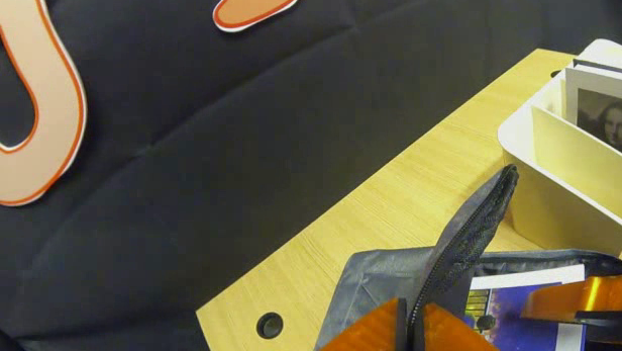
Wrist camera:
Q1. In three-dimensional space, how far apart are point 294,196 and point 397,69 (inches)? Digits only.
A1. 12.1

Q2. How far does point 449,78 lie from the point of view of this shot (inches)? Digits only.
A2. 23.1

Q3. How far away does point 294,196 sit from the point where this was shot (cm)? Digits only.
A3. 55.3

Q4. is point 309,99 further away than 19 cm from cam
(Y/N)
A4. Y

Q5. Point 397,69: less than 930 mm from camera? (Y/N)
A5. Y

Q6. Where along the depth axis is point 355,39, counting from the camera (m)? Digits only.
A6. 0.454

